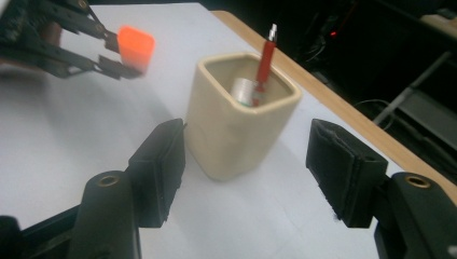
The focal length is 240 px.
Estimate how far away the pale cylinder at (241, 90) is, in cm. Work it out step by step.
Real size ≈ 2.3 cm
Endpoints: (232, 87), (252, 94)
Apparent size = √((252 − 232)² + (94 − 87)²) = 21 px
Distance = focal length × real size / apparent size = 240 × 2.3 / 21 = 26.3 cm
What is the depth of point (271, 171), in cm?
28.5
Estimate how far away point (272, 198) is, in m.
0.260
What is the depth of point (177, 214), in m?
0.221
